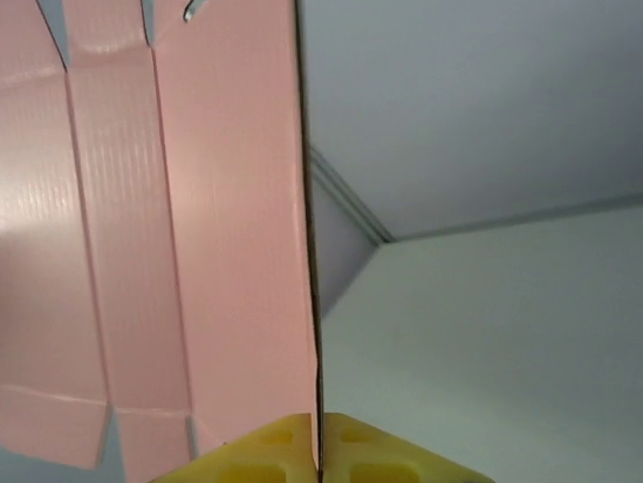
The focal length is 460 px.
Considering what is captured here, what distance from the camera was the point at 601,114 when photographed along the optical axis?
0.458 metres

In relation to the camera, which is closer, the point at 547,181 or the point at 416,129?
the point at 547,181

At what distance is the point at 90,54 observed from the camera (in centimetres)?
13.4

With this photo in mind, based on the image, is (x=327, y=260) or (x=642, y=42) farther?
(x=327, y=260)

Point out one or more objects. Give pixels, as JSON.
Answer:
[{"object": "paper box", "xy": [166, 211]}]

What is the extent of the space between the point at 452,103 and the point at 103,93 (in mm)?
498

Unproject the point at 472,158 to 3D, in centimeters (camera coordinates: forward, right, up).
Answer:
(60.5, 19.7, 10.7)

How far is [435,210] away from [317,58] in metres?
0.292

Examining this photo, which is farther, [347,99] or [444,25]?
[347,99]

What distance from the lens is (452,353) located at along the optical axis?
0.505 m

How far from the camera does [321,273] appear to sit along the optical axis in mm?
842

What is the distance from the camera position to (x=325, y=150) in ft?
2.651

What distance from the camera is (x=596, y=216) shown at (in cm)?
50.4

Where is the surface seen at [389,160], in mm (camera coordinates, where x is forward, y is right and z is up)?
(716, 105, 125)

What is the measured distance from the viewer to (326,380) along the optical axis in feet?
2.149

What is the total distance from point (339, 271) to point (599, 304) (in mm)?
493

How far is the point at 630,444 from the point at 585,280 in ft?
0.580

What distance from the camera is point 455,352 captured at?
0.503m
